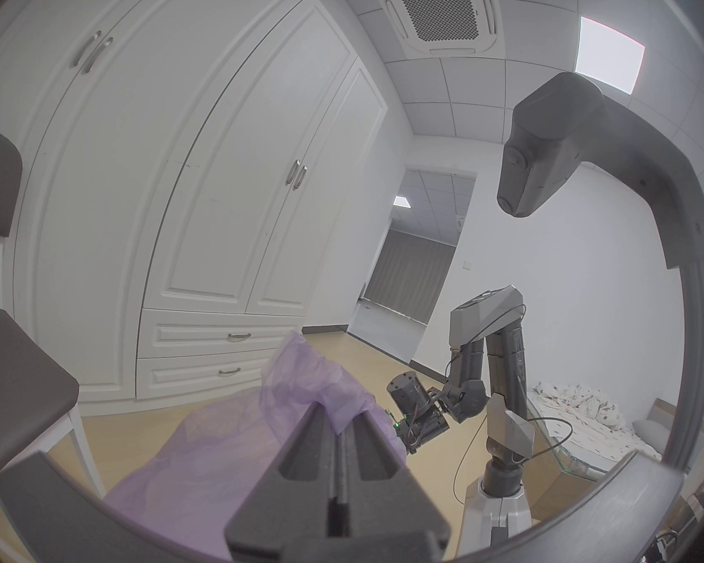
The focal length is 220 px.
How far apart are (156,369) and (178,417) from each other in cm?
23.2

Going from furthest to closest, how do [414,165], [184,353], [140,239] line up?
[414,165], [184,353], [140,239]

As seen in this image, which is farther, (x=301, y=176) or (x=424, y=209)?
(x=424, y=209)

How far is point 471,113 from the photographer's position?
1884mm

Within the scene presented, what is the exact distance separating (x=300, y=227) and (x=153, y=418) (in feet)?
3.267

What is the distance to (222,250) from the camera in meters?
0.660

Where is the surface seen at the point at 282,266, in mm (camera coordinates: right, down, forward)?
(-303, -69, 920)

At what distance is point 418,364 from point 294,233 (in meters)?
2.080

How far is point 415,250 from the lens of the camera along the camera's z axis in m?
5.953

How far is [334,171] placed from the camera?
3.193 ft

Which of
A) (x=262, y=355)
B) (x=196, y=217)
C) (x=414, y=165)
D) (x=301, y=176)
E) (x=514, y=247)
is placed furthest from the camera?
(x=414, y=165)

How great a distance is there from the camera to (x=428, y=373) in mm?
2260

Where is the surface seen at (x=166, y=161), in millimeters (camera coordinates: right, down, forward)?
(-492, -329, 416)

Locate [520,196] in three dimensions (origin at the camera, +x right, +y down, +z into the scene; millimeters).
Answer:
(128, -64, 135)

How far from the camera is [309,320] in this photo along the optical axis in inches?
84.75

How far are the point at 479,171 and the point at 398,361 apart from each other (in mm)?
2458

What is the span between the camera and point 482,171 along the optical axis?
2220 millimetres

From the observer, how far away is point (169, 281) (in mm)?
534

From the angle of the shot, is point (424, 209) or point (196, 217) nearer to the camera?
point (196, 217)

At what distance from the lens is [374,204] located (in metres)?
2.448

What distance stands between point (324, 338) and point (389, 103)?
2724mm

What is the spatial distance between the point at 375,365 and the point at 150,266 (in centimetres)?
201.1
